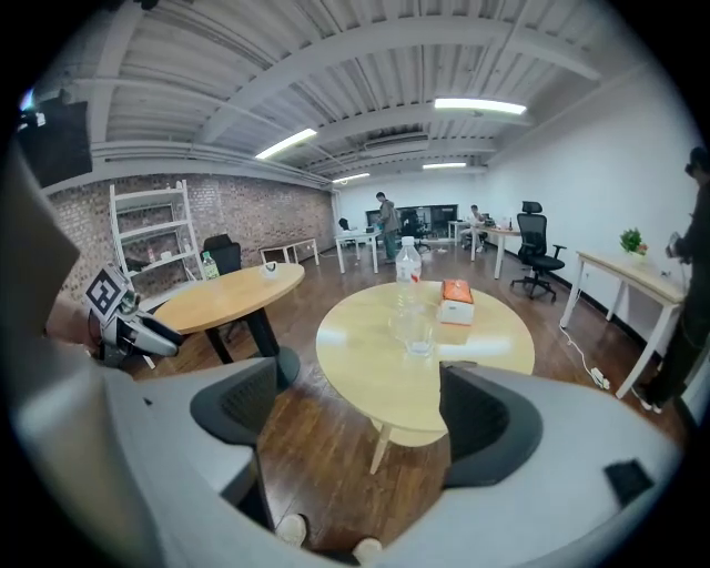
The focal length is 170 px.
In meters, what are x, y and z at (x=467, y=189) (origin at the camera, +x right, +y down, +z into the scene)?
(3.753, -3.019, 4.668)

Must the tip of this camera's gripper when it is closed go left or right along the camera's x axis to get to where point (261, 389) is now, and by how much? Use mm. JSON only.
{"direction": "left", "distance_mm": 40}

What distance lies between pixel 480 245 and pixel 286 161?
566.7 centimetres

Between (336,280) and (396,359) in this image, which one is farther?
(336,280)

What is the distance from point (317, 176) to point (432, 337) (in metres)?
5.58

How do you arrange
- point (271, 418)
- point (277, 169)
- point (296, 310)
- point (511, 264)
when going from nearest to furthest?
point (271, 418) < point (296, 310) < point (511, 264) < point (277, 169)

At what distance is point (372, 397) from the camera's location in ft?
0.84

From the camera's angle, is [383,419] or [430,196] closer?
[383,419]

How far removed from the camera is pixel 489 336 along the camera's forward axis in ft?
1.12

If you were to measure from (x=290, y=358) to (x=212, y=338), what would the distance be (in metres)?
0.62

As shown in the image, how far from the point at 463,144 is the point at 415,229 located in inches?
104.68

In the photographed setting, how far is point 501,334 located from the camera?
33.7 centimetres

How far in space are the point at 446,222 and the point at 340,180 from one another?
3.90 m

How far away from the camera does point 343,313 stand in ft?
1.81

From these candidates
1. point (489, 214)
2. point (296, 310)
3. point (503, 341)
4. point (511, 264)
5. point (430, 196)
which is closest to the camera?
point (503, 341)

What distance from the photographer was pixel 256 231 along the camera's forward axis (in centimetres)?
334.3

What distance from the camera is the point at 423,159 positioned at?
4.68 meters

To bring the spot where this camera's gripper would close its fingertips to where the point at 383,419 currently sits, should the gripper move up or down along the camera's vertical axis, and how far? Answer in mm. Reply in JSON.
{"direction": "down", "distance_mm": 167}

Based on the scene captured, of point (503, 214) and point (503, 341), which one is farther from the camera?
point (503, 214)

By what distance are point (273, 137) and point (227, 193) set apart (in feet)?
4.66

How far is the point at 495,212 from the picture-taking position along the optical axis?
383.0 cm

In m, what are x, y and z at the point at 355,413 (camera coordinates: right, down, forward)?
(-0.004, 0.775, 0.814)

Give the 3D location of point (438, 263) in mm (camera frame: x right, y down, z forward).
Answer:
(1714, -314, 3282)

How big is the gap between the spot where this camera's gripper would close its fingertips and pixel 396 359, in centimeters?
27.7

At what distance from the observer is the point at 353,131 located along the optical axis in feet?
7.96

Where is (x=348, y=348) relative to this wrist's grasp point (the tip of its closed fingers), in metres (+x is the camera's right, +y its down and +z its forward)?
(-0.011, 0.116, 0.280)

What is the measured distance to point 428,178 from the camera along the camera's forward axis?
4940 millimetres
